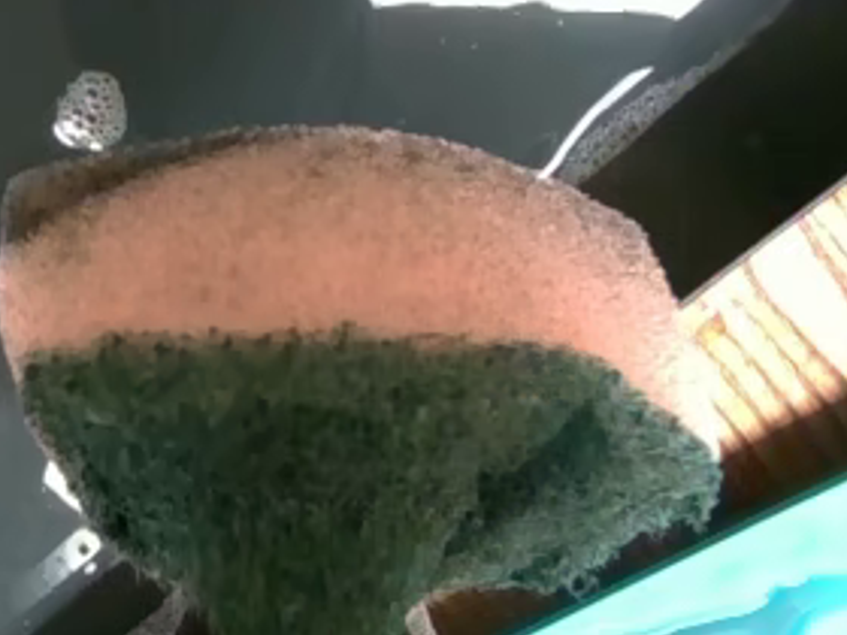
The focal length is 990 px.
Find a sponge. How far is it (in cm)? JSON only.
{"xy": [349, 355], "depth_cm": 6.3}
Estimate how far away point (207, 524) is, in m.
0.07
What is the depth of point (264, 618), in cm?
6.6
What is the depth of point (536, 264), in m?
0.07
